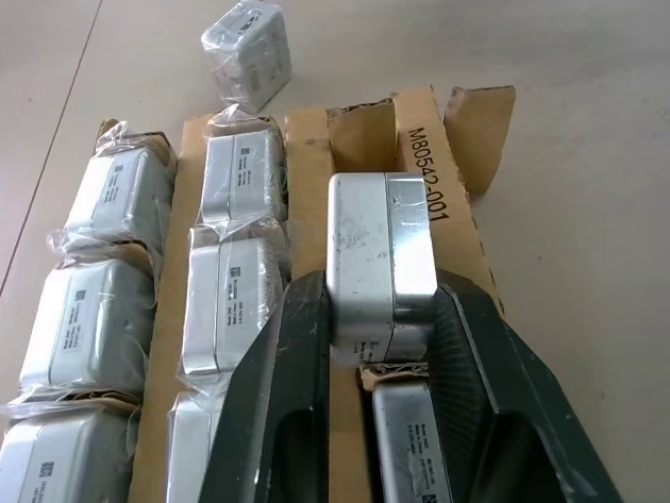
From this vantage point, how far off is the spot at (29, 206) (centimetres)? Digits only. 19.9
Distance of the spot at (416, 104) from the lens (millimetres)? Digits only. 163
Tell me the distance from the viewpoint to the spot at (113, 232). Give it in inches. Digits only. 5.1
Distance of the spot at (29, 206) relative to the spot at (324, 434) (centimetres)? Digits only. 20.7
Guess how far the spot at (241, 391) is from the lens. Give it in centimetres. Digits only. 6.3
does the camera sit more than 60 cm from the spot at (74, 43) No.
